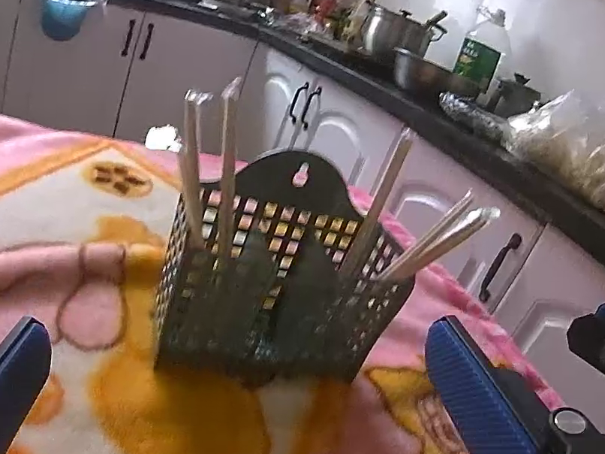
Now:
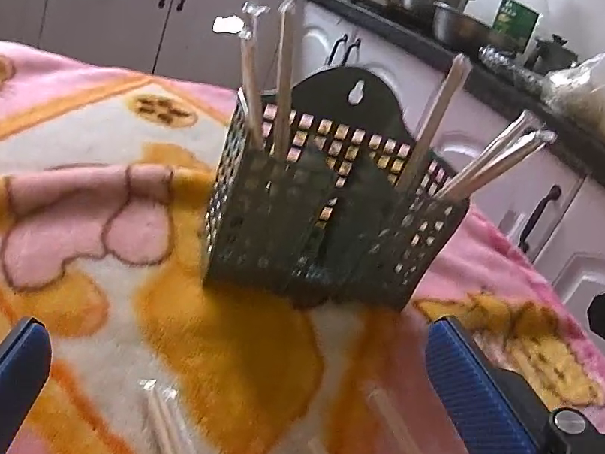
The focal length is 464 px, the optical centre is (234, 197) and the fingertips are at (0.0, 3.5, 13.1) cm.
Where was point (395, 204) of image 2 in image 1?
[339, 290]
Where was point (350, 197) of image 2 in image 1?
[292, 286]
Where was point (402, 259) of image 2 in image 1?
[351, 334]
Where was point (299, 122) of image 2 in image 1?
[243, 207]
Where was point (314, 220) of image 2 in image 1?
[259, 306]
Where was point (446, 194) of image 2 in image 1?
[390, 274]
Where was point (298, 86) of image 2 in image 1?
[243, 171]
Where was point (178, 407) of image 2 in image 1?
out of view
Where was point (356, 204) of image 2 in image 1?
[300, 292]
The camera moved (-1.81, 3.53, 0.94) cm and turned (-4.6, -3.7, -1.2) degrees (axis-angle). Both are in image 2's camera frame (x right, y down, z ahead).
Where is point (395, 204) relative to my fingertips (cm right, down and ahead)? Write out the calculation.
In image 1: (339, 290)
Lens distortion: small
Without the rotation = (339, 290) rotated by (4.6, 3.7, 1.2) degrees = (368, 255)
Shift in y = 255 - 204 = 51 px
Pixels from centre = 255 - 197 = 58 px
Depth = (focal length * move down - pixels from centre * move ahead) / shift = (464 * 3.53 - 58 * 0.94) / 51 = (1637.92 - 54.52) / 51 = 1583.4 / 51 = 31.0 cm
Right of the camera ≈ 11.2 cm
Down from the camera ≈ 0.5 cm
Offset = (right, down, depth) - fingertips = (11.2, 0.5, 31.0) - (0.0, 3.5, 13.1) = (11.2, -3.0, 17.9) cm
Is that point where the fingertips would close? no
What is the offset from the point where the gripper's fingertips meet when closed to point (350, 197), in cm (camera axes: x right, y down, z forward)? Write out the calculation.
In image 1: (292, 286)
Lens distortion: small
Without the rotation = (292, 286) rotated by (4.6, 3.7, 1.2) degrees = (320, 250)
Shift in y = 250 - 197 = 53 px
Pixels from centre = 250 - 197 = 53 px
Depth = (focal length * move down - pixels from centre * move ahead) / shift = (464 * 3.53 - 53 * 0.94) / 53 = (1637.92 - 49.82) / 53 = 1588.1 / 53 = 30.0 cm
Right of the camera = (x - centre x) * depth / focal length = (350 - 234) * 30.0 / 464 = 7.5 cm
Down from the camera = (y - centre y) * depth / focal length = (197 - 197) * 30.0 / 464 = 0.0 cm
Offset = (right, down, depth) - fingertips = (7.5, 0.0, 30.0) - (0.0, 3.5, 13.1) = (7.5, -3.5, 16.9) cm
Is that point where the fingertips would close? no
